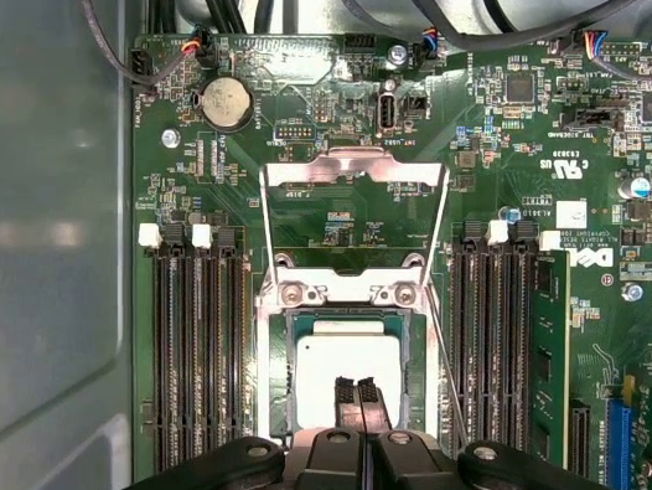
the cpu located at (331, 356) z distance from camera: 7.9 in
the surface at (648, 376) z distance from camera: 8.3 in
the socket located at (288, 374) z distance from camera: 8.2 in
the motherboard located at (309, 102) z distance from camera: 8.1 in
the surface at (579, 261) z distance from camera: 8.2 in
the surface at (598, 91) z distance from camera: 8.1 in
